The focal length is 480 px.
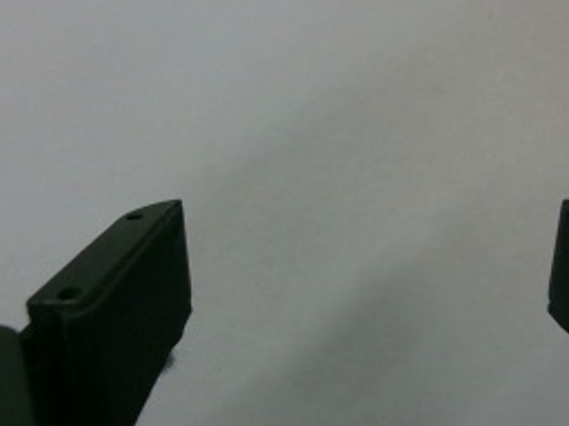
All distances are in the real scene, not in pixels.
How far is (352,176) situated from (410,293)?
45 mm

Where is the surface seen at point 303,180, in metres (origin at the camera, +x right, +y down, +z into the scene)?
(0.007, -0.012, 0.174)

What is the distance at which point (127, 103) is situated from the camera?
209 millimetres

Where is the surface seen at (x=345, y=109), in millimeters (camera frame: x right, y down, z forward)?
(23, -39, 177)

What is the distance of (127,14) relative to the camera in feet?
0.75

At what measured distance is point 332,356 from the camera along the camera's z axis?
0.16 meters

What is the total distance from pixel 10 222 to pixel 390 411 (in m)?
0.16

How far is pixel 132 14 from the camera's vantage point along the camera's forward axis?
0.23 metres

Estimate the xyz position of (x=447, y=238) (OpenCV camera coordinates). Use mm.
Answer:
(55, 8, 156)

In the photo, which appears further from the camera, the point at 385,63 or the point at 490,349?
the point at 385,63

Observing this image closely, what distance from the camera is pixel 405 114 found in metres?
0.17

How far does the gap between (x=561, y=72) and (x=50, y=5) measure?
236 millimetres

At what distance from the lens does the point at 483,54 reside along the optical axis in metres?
0.17

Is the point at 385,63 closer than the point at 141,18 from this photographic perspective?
Yes

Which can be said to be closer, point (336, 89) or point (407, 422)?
point (407, 422)

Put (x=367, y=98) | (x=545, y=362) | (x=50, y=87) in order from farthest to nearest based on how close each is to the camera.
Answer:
(x=50, y=87)
(x=367, y=98)
(x=545, y=362)

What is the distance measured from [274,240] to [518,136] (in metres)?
0.09

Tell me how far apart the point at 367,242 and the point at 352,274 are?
12 mm

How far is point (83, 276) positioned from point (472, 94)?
14.3 centimetres

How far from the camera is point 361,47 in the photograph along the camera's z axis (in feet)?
0.61

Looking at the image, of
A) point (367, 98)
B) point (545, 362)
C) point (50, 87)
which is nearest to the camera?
point (545, 362)

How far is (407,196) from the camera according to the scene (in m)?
0.16

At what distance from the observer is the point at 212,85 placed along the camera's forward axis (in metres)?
0.20
